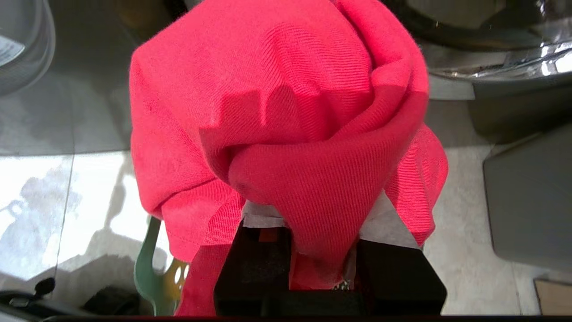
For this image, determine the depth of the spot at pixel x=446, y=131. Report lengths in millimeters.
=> Approximately 569 mm.
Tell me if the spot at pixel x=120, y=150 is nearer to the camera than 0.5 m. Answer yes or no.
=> No.
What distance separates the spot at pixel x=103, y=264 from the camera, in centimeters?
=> Approximately 61.7 cm.
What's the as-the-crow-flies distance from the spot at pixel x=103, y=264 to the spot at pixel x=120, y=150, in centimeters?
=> Approximately 25.0 cm.
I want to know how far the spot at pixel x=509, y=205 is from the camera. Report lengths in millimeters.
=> Approximately 585 mm.
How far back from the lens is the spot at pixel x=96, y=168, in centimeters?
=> Approximately 66.5 cm.
